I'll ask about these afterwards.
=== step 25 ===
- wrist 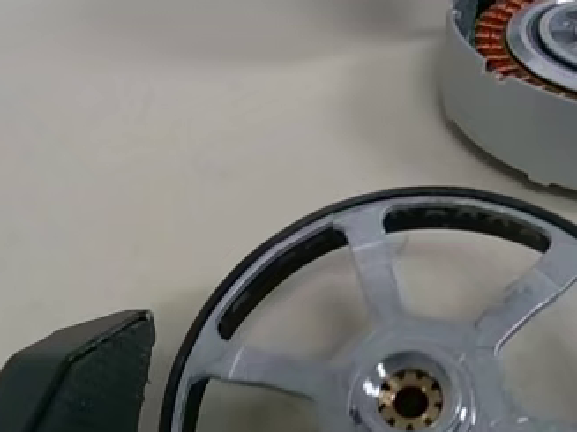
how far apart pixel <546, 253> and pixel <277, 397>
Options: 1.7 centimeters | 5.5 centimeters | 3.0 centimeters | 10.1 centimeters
5.5 centimeters
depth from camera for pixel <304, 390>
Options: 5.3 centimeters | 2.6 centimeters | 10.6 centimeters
10.6 centimeters
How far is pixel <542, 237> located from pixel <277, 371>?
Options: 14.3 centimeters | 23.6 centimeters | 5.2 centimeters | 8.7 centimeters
5.2 centimeters
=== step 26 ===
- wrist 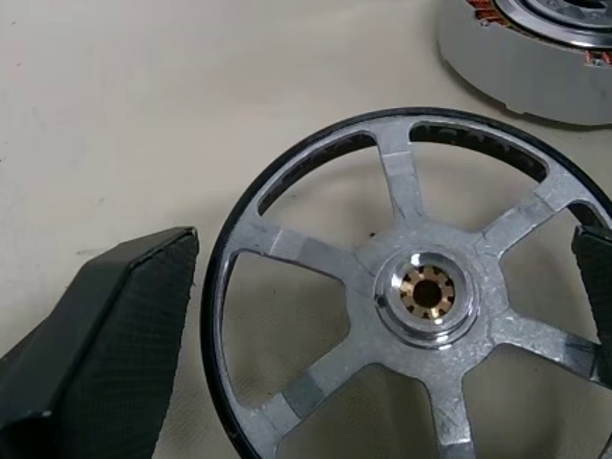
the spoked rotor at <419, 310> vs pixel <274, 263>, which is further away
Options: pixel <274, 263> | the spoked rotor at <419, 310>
pixel <274, 263>
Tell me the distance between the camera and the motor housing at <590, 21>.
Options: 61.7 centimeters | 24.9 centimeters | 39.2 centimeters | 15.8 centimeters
15.8 centimeters
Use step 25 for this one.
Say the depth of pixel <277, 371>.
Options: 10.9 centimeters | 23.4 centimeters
10.9 centimeters
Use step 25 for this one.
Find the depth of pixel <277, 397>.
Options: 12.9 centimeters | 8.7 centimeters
12.9 centimeters
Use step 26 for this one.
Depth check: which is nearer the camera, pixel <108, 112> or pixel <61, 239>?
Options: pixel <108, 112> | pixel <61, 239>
pixel <61, 239>
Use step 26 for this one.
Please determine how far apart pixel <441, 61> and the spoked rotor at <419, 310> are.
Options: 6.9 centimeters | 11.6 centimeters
11.6 centimeters
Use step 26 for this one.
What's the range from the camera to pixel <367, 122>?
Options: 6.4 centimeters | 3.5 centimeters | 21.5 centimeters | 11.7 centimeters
11.7 centimeters
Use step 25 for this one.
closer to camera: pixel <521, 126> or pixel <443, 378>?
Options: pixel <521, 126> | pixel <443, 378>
pixel <443, 378>
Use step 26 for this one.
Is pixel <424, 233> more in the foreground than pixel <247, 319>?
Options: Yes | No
Yes
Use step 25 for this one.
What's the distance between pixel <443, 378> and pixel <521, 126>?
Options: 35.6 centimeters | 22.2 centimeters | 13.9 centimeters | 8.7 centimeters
8.7 centimeters
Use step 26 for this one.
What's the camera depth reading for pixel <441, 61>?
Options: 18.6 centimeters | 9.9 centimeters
18.6 centimeters
